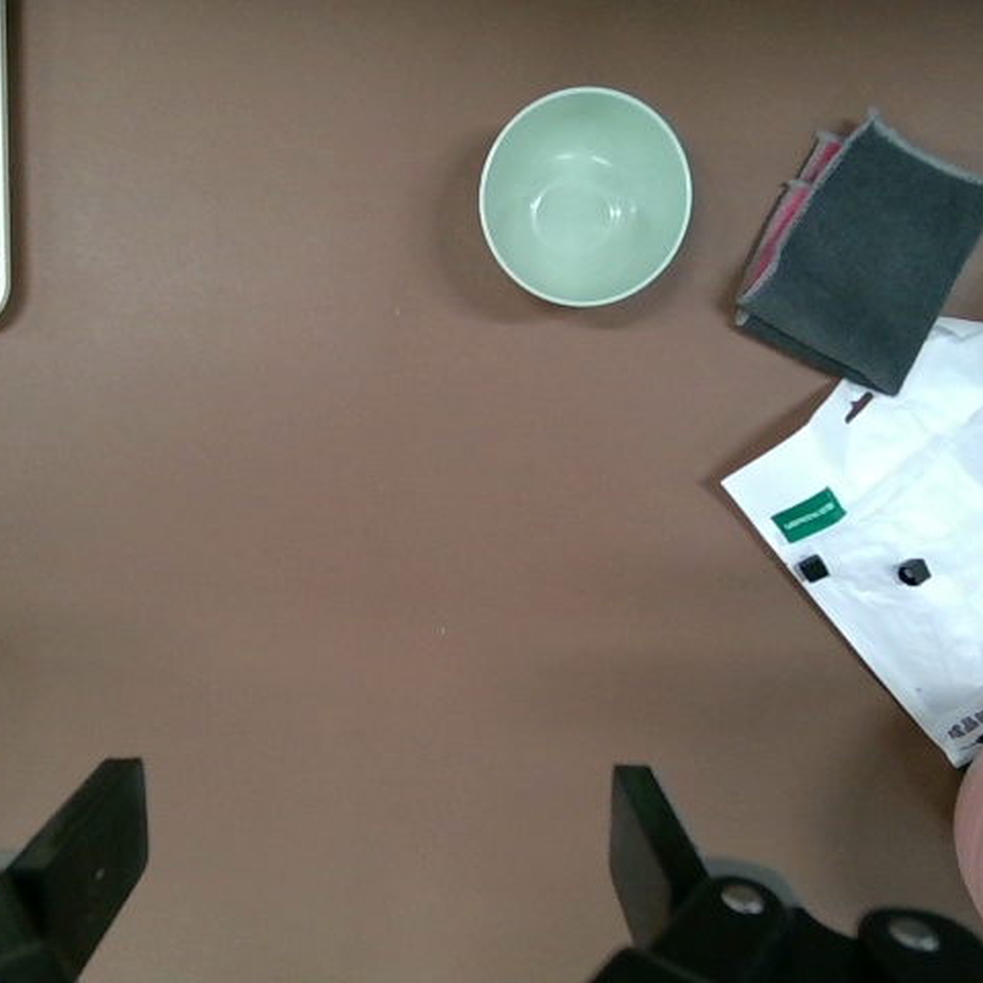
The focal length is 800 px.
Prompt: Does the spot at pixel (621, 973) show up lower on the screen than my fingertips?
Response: yes

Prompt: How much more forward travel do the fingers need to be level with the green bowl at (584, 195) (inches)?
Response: 13.8

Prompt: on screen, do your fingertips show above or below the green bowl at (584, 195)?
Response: below

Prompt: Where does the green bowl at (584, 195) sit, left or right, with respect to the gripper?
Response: right

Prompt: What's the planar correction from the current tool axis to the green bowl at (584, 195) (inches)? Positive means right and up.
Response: [4.1, 8.1]

